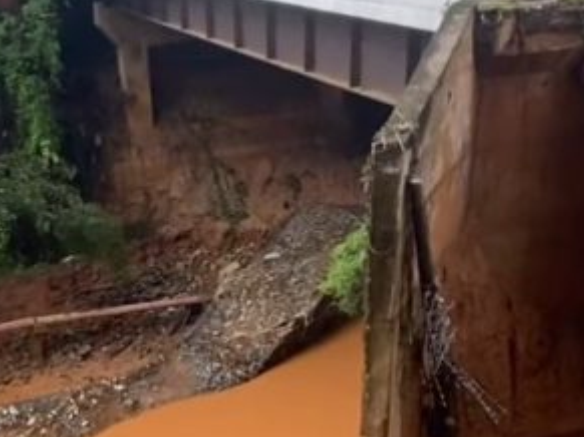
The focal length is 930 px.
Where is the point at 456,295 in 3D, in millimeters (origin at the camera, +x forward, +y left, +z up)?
(7963, -1341, -637)

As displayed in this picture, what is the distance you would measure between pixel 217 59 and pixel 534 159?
11568 mm

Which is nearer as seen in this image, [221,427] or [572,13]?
[572,13]

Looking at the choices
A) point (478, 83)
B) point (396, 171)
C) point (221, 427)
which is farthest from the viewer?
point (221, 427)

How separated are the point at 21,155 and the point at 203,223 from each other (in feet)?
12.1

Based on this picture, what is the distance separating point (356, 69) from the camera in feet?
34.4

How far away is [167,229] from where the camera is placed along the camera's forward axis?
17657 mm

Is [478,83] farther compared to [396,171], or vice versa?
[478,83]

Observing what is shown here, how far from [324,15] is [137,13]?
21.7ft

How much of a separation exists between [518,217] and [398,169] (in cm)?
278

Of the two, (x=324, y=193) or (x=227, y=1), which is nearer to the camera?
(x=227, y=1)

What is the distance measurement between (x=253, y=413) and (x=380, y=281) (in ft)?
20.5

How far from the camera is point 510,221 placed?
848 cm

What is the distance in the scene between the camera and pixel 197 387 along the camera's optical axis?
12846 mm

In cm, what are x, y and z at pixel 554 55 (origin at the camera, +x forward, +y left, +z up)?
(817, -218, 137)

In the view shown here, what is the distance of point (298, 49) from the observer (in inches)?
448

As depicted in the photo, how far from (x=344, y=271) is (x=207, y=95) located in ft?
24.2

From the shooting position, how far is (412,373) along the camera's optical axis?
22.6ft

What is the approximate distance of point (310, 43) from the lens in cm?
1113

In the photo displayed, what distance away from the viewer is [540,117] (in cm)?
834

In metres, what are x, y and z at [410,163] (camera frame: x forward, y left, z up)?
(6.15, -0.75, 0.36)

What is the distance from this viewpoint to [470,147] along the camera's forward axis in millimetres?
8046

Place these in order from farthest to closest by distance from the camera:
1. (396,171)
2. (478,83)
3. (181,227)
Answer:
(181,227), (478,83), (396,171)
